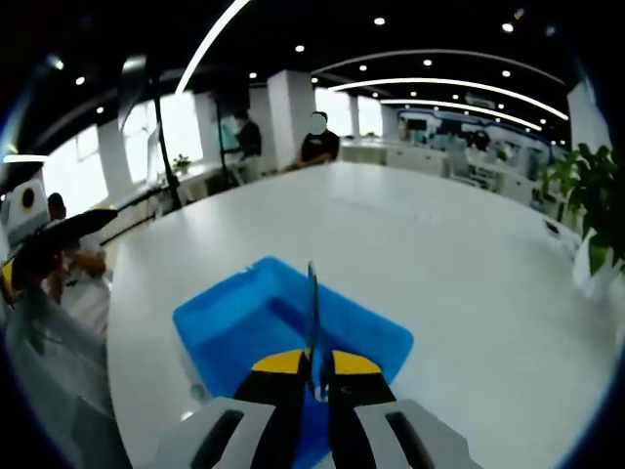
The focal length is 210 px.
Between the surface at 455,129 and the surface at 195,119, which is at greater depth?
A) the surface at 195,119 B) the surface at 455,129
B) the surface at 455,129
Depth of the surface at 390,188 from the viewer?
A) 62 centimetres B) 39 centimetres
A) 62 centimetres
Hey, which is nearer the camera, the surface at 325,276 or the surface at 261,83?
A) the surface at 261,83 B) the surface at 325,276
B) the surface at 325,276
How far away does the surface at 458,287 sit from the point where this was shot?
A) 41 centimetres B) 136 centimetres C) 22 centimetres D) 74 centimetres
C) 22 centimetres
